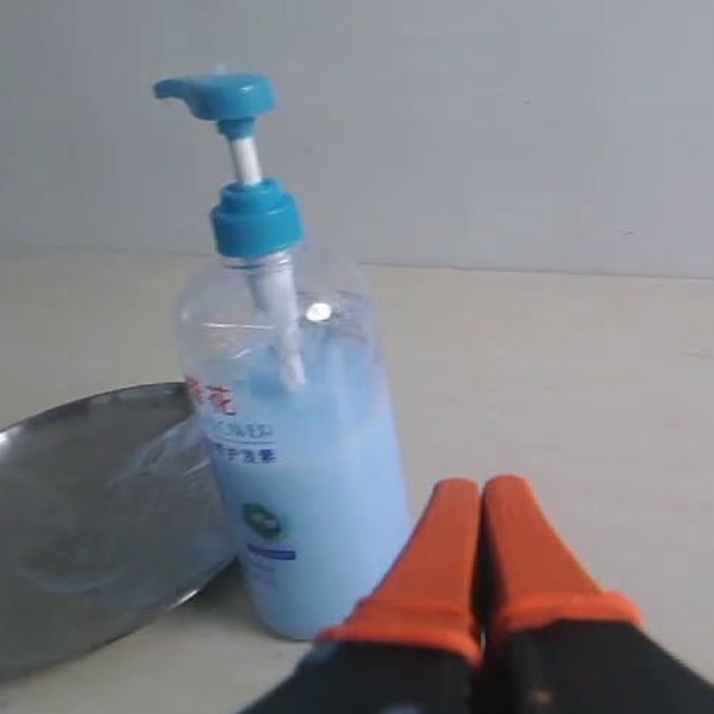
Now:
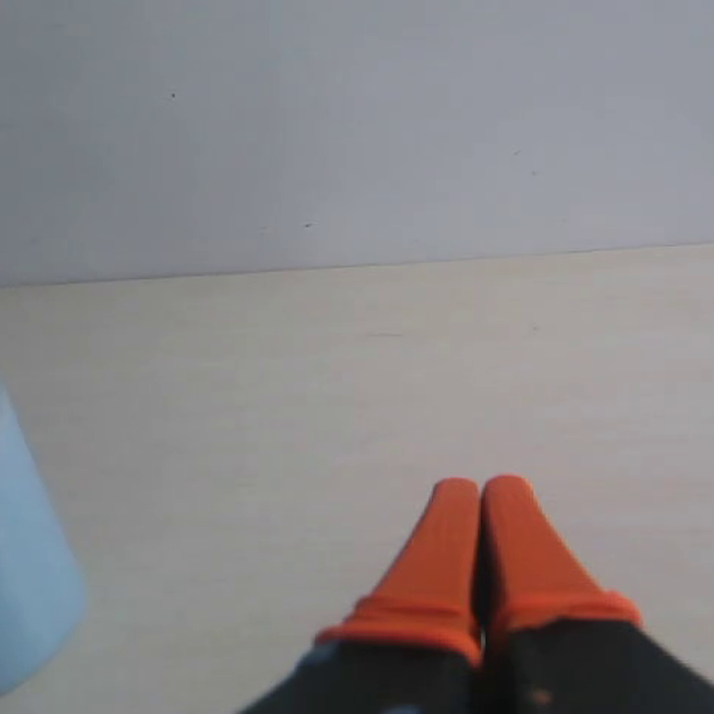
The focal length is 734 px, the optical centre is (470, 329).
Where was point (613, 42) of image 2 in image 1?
out of view
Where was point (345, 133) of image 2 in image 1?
[684, 146]
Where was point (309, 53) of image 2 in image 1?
[662, 65]
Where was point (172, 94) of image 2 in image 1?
[523, 104]
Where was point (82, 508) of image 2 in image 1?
[417, 480]
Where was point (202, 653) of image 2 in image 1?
hidden
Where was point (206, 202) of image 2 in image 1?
[537, 205]
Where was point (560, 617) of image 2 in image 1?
on the gripper
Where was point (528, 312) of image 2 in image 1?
out of view
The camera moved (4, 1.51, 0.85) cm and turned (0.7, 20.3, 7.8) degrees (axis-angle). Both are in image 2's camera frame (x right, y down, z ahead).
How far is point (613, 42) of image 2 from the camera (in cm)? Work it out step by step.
In image 1: out of view, so can't triangulate
Estimated depth ≈ 61.3 cm
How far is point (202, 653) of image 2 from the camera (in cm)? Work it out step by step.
In image 1: hidden, so can't triangulate
Estimated depth ≈ 33.4 cm
